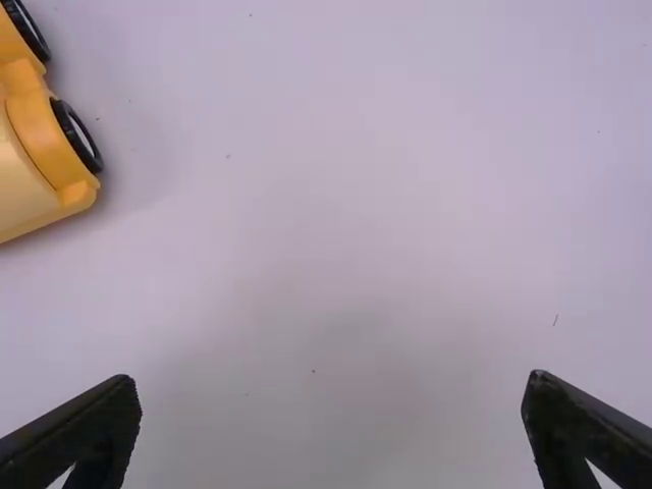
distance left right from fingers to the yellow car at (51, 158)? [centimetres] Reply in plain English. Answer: The side-to-side move that centers the gripper on the yellow car at (51, 158) is 9.1 cm to the left.
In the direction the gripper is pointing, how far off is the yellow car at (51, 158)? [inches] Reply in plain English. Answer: Measured along the approach axis, the fingertips are short of the yellow car at (51, 158) by 2.3 in.
